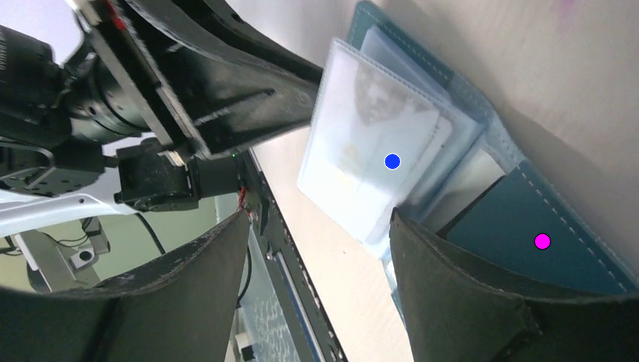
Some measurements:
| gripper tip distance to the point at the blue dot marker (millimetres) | 43 |
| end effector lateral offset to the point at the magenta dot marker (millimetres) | 65 right |
